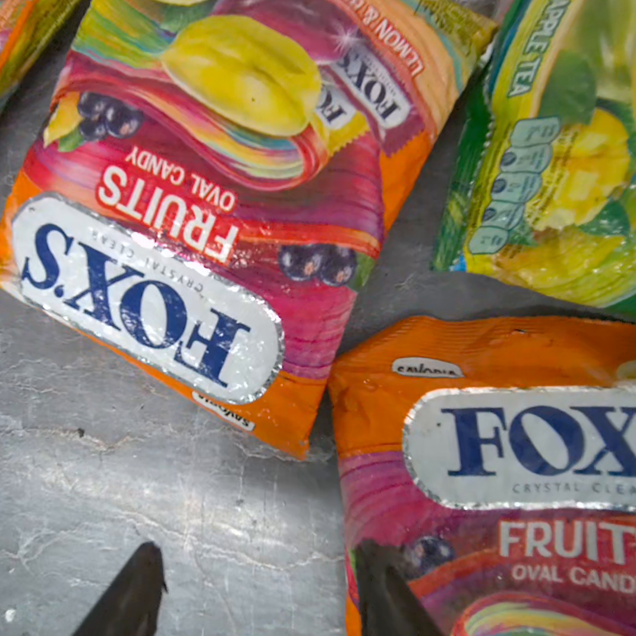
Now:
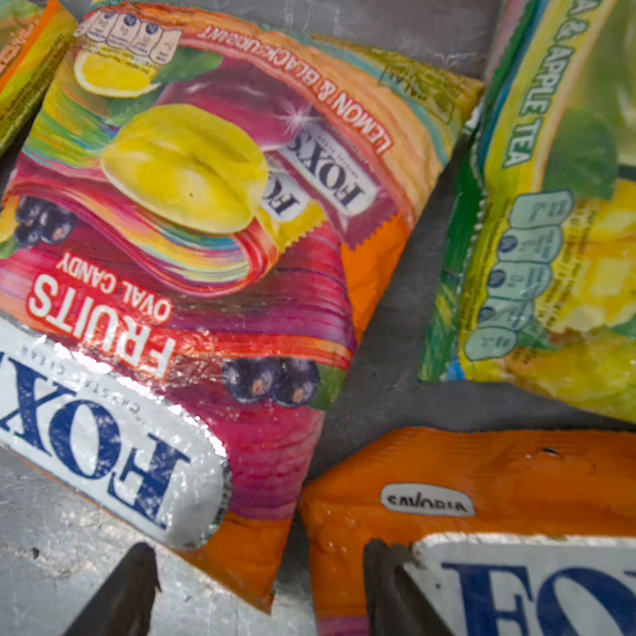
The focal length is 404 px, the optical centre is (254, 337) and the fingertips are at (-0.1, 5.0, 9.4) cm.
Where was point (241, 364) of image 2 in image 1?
[294, 249]
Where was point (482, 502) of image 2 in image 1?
[468, 369]
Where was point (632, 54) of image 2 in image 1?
[613, 8]
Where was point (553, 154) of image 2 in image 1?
[548, 86]
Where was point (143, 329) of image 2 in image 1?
[209, 218]
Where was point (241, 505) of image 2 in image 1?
[292, 364]
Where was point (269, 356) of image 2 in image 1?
[318, 243]
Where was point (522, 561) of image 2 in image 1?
[500, 404]
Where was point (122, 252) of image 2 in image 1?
[190, 148]
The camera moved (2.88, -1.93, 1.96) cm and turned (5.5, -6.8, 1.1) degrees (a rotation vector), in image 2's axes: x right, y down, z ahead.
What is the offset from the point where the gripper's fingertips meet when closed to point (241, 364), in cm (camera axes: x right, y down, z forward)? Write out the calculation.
Match in image 1: (294, 249)
Lens distortion: small
With the camera's turn undone = (294, 249) rotated by (-5.5, 6.8, -1.1) degrees = (341, 286)
Shift in x = 341 - 241 = 100 px
Pixels from centre = 341 - 254 = 87 px
Depth = (focal length × move right - pixels from centre × move ahead) / shift = (404 × 2.88 - 87 × 1.96) / 100 = (1163.52 - 170.52) / 100 = 993 / 100 = 9.9 cm
Right of the camera = (x - centre x) × depth / focal length = (241 - 254) × 9.9 / 404 = -0.3 cm
Down from the camera = (y - centre y) × depth / focal length = (364 - 337) × 9.9 / 404 = 0.7 cm
Offset = (right, down, depth) - fingertips = (-0.3, 0.7, 9.9) - (-0.1, 5.0, 9.4) = (-0.2, -4.3, 0.5) cm
Between the fingers? no
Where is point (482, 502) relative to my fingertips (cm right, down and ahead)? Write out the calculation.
Match in image 1: (468, 369)
Lens distortion: small, but non-square pixels can throw off triangulation
Depth ≈ 10.6 cm
Right of the camera ≈ 5.9 cm
Down from the camera ≈ 4.1 cm
Offset = (right, down, depth) - fingertips = (5.9, 4.1, 10.6) - (-0.1, 5.0, 9.4) = (6.0, -0.9, 1.2) cm
Between the fingers? no
